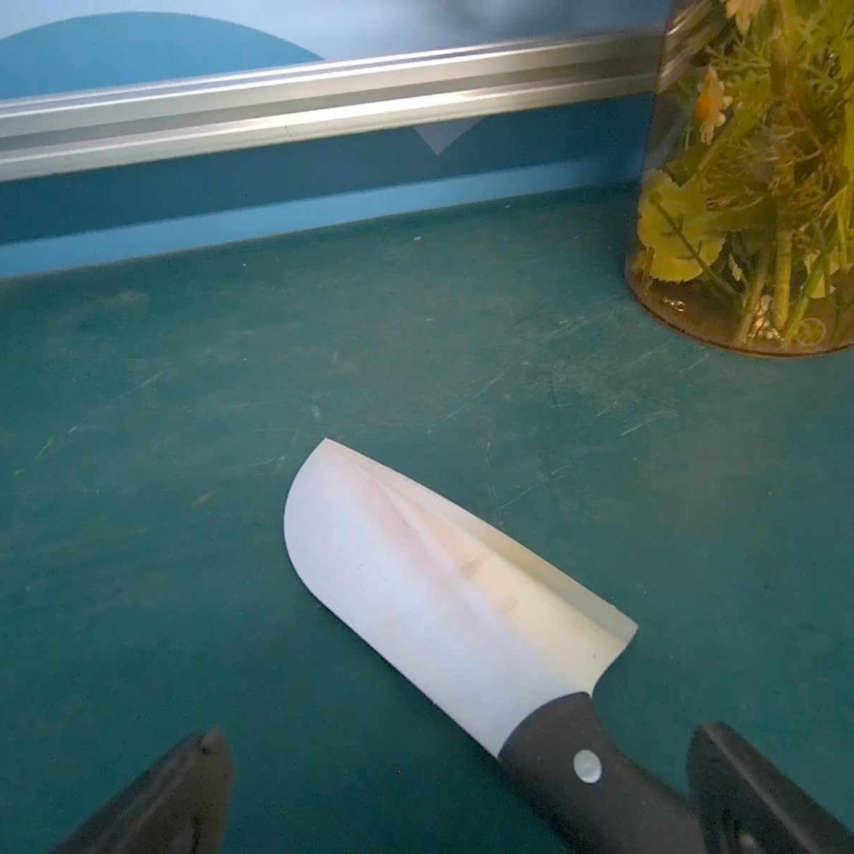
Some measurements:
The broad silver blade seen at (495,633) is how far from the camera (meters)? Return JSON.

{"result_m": 0.153}

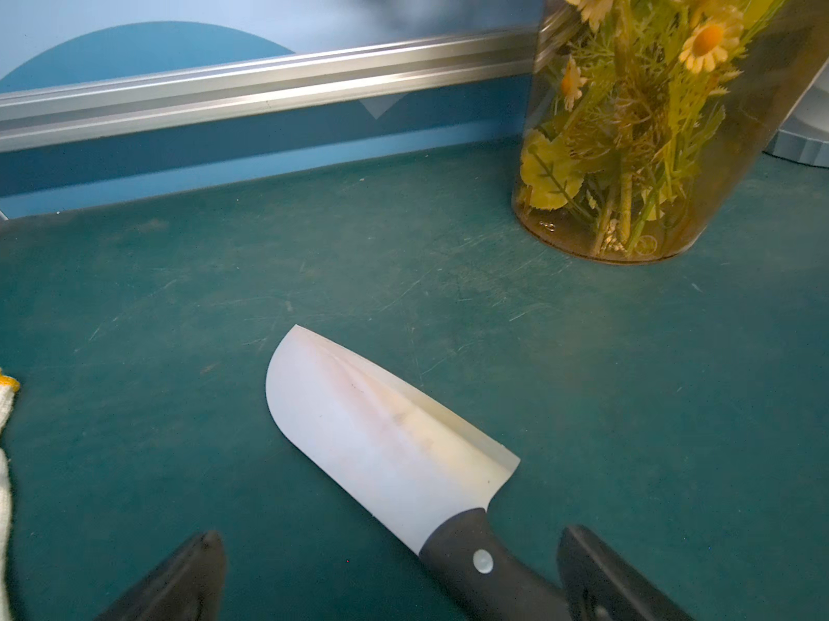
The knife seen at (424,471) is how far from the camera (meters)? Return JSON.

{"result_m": 0.152}

